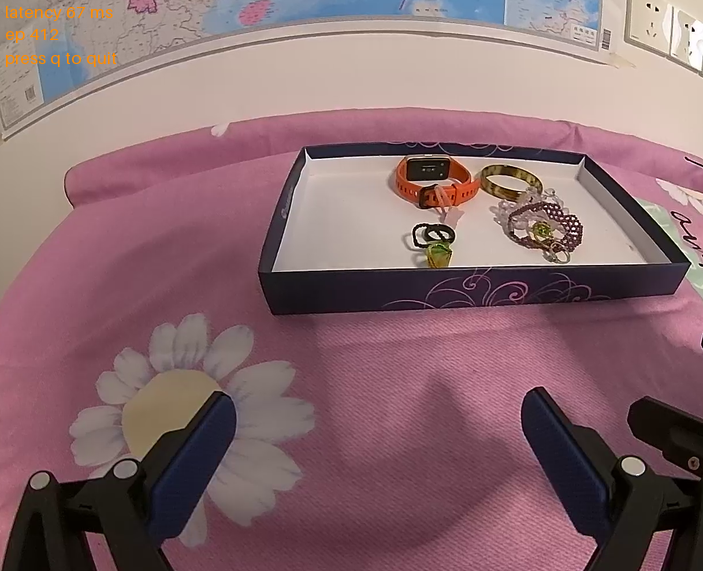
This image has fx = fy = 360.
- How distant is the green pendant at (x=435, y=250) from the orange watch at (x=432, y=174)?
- 0.126 metres.
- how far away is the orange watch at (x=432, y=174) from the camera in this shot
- 0.308 metres.
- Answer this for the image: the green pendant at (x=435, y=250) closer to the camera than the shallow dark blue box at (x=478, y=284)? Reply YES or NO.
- NO.
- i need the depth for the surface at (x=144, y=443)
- 0.143 metres.
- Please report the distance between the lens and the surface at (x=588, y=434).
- 0.069 metres.
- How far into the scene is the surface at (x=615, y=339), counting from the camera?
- 0.169 metres.
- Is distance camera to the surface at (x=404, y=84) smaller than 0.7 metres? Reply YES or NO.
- YES.
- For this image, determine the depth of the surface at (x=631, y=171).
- 0.330 metres.
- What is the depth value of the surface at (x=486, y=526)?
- 0.110 metres.
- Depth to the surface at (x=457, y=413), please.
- 0.151 metres.
